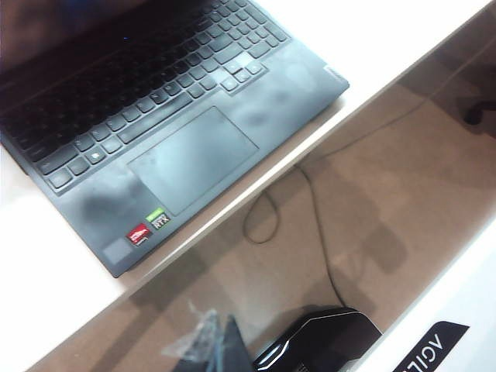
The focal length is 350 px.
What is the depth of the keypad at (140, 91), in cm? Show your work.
Actual size ≈ 33.7 cm
Edges: (25, 155), (269, 20)
Size in the image = √((269 − 25)² + (155 − 20)²) = 279 px
Distance from the camera = focal length × actual size ÷ size in the image = 350 × 33.7 ÷ 279 = 42.3 cm
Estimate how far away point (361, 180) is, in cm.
131.2
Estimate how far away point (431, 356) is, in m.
0.341
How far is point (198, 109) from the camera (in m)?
0.402
